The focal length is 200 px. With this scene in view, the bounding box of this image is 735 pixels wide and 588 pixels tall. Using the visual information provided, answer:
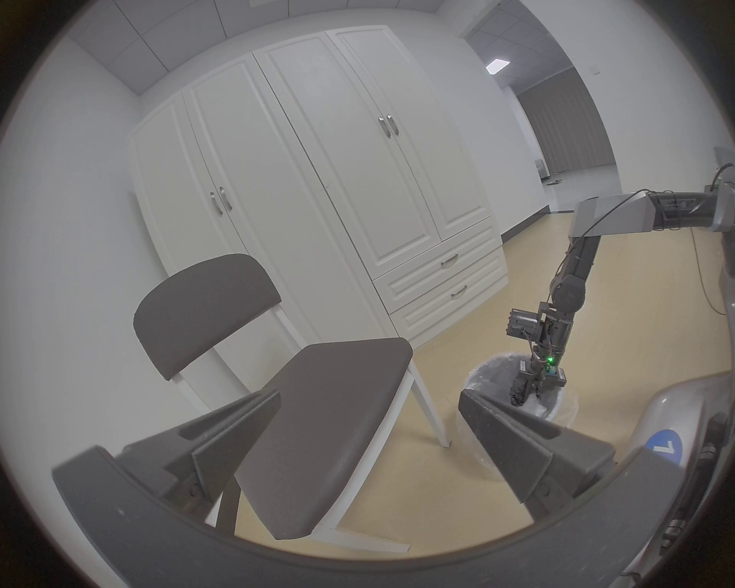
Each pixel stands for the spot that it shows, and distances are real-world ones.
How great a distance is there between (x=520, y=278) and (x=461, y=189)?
0.679m

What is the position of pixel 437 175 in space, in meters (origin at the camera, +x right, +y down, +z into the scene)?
(0.343, -0.572, 0.836)

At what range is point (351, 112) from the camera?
0.684 metres

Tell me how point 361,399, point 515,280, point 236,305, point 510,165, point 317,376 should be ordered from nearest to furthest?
point 361,399, point 317,376, point 236,305, point 515,280, point 510,165

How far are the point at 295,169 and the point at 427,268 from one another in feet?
2.386

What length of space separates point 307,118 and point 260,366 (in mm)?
1124

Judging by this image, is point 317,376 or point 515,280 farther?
point 515,280

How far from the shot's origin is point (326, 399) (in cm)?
32.5

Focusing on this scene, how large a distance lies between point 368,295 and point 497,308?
2.319 ft

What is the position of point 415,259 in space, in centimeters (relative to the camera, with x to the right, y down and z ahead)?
(23.0, -16.3, 89.8)

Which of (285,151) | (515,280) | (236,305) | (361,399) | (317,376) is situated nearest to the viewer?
(361,399)

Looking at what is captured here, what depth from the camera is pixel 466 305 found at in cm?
103.0

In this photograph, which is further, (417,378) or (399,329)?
(399,329)

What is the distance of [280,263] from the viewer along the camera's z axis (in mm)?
768

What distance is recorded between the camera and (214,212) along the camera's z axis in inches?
25.74

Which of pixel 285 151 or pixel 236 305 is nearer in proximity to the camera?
pixel 236 305

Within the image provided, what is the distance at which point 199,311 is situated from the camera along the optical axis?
1.281 feet

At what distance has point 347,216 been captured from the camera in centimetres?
79.0

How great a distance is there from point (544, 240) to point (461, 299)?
1.130 meters

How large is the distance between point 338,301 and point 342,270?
0.134 m

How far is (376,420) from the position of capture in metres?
0.254

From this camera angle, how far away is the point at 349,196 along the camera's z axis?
774 millimetres

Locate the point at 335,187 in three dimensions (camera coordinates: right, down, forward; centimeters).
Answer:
(-12.6, -43.9, 75.2)
